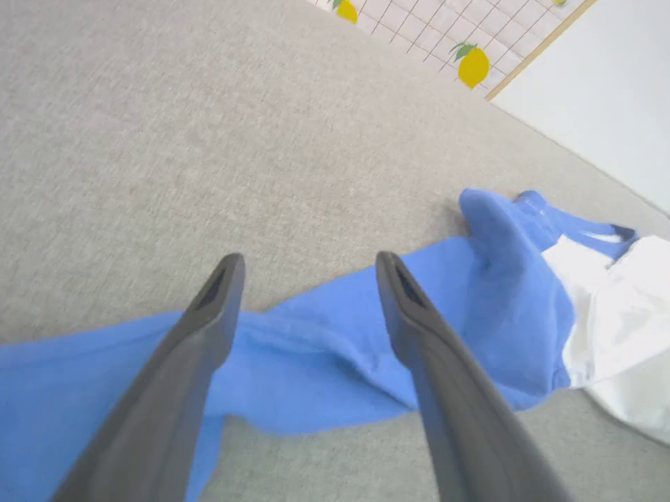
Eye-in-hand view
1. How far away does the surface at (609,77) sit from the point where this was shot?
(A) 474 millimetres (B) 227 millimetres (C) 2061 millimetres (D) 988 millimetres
D
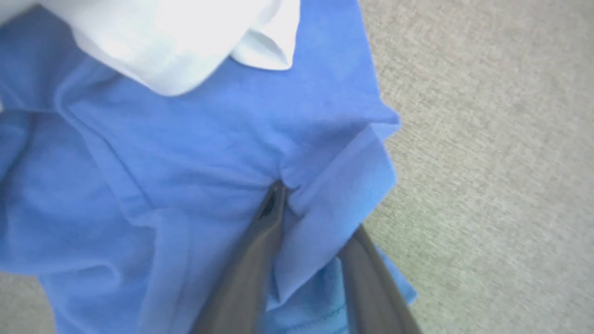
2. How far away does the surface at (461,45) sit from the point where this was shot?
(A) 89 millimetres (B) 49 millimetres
A
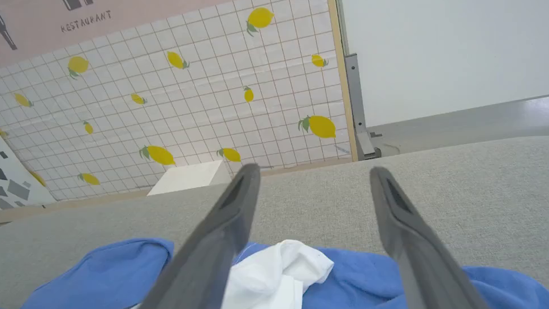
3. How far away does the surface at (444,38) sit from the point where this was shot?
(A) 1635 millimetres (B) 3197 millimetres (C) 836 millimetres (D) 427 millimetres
C
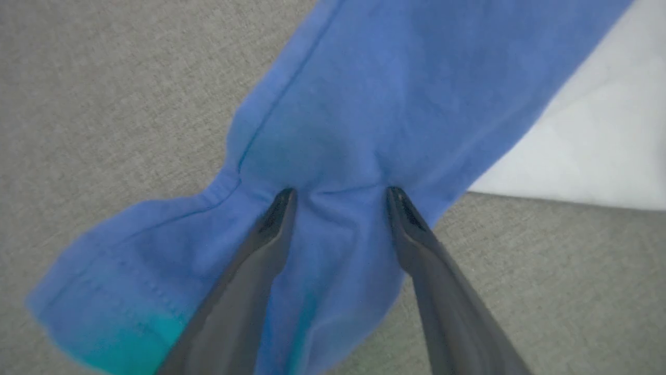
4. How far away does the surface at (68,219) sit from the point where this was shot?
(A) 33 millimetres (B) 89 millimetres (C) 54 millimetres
B
